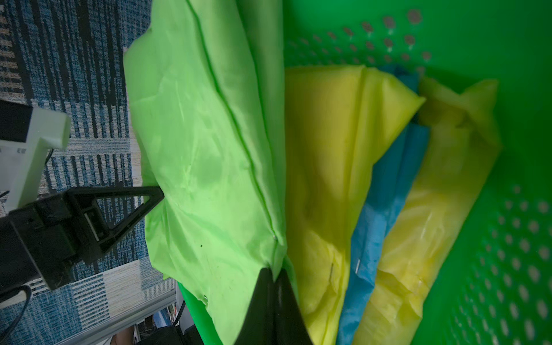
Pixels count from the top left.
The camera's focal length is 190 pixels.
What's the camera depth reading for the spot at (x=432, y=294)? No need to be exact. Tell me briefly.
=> It's roughly 12 centimeters from the lens.
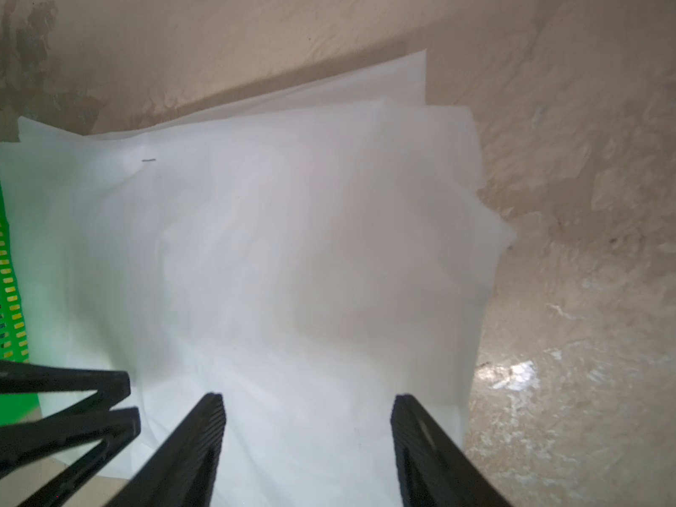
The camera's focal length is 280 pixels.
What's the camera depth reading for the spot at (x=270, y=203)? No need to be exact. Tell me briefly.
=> It's roughly 15 centimeters from the lens.
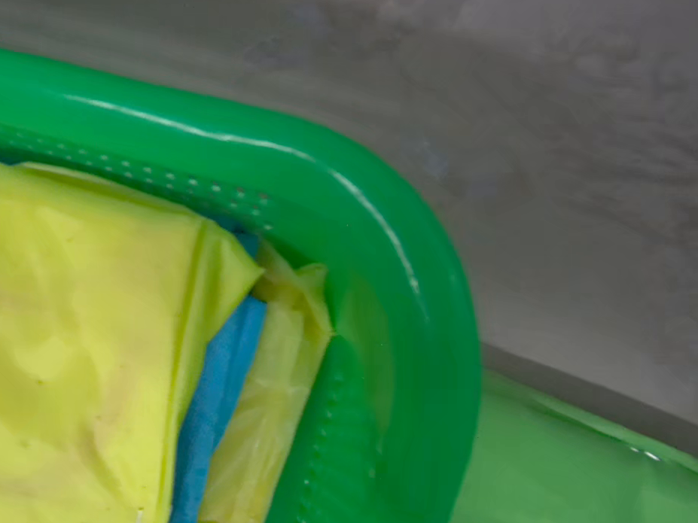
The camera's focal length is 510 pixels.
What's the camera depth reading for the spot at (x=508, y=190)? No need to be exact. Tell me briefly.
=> It's roughly 23 centimeters from the lens.
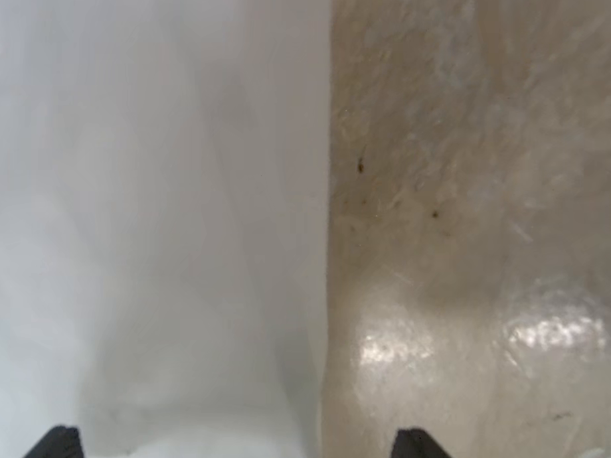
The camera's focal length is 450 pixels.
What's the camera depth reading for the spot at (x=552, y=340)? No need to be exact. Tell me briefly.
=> It's roughly 13 centimeters from the lens.
